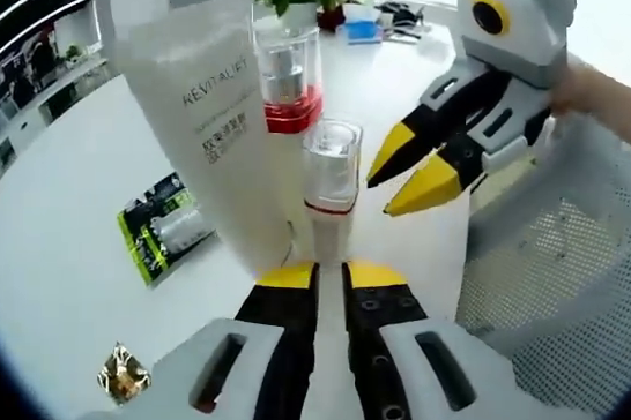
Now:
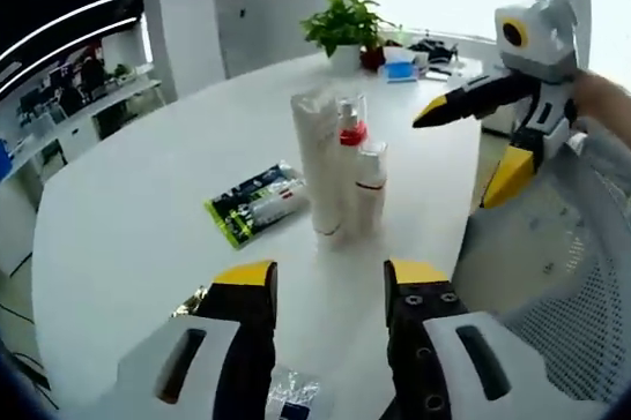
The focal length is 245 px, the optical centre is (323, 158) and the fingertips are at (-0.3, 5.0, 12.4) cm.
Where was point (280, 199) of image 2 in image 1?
[195, 214]
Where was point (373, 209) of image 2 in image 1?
[337, 239]
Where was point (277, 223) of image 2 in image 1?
[196, 248]
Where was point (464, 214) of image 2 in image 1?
[464, 221]
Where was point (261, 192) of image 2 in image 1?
[179, 197]
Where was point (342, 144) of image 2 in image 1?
[274, 131]
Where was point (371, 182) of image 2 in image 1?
[333, 203]
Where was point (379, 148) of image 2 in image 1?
[348, 135]
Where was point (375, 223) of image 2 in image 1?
[339, 254]
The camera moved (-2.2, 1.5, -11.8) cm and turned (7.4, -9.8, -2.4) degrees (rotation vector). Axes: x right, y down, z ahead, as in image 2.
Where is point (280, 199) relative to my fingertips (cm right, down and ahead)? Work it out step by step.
Same point in image 1: (195, 214)
Lens distortion: too large to triangulate
Depth by eye ≈ 31.4 cm
Right of the camera ≈ -5.6 cm
Down from the camera ≈ 5.4 cm
Offset = (right, down, depth) - fingertips = (-5.6, 5.4, 31.4) - (-0.3, 5.0, 12.4) = (-5.3, 0.4, 19.0) cm
Between the fingers? no
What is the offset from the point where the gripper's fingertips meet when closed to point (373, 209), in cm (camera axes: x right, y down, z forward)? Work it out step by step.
Same point in image 1: (337, 239)
Lens distortion: small
Without the rotation = (337, 239) rotated by (-7.4, 9.8, 2.4) degrees = (377, 280)
Shift in y = 280 - 209 = 71 px
Pixels from centre = 280 - 158 = 122 px
Depth = (focal length * move down - pixels from centre * move ahead) / shift = (245 * 1.5 - 122 * (-11.8)) / 71 = (367.5 - (-1439.6)) / 71 = 1807.1 / 71 = 25.5 cm
Right of the camera ≈ 5.4 cm
Down from the camera ≈ 5.5 cm
Offset = (right, down, depth) - fingertips = (5.4, 5.5, 25.5) - (-0.3, 5.0, 12.4) = (5.7, 0.5, 13.1) cm
Between the fingers? no
